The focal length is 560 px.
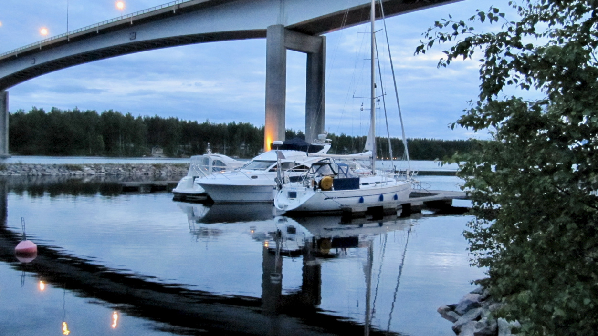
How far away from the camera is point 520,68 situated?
399cm

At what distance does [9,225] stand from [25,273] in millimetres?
7077

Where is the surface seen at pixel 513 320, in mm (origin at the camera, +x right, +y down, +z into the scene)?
(1572, 1118, 4118)

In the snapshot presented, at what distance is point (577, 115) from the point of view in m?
3.45

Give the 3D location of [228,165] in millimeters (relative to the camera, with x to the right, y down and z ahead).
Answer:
(-3678, -127, 29393)

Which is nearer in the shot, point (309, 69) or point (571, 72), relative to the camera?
point (571, 72)

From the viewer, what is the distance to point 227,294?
9.61m

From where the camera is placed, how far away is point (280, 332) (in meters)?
7.77

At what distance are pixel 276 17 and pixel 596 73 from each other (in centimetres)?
3502

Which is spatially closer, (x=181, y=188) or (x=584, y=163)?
(x=584, y=163)

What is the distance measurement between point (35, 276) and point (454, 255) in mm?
9663

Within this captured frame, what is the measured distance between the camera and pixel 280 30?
36520 mm

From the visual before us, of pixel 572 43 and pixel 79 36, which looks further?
pixel 79 36

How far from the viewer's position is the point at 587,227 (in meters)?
3.67

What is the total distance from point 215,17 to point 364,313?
1415 inches

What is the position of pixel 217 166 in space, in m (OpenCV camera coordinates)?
(-4.01, -0.07, 27.88)

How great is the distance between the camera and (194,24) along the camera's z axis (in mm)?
42889

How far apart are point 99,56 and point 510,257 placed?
60.2 metres

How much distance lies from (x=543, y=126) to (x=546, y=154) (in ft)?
0.76

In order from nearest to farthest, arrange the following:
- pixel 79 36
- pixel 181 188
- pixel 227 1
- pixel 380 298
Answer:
pixel 380 298 < pixel 181 188 < pixel 227 1 < pixel 79 36

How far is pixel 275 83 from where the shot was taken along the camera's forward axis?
37.0 meters

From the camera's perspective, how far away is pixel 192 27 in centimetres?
4299

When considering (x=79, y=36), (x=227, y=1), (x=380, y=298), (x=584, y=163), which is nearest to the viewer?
(x=584, y=163)
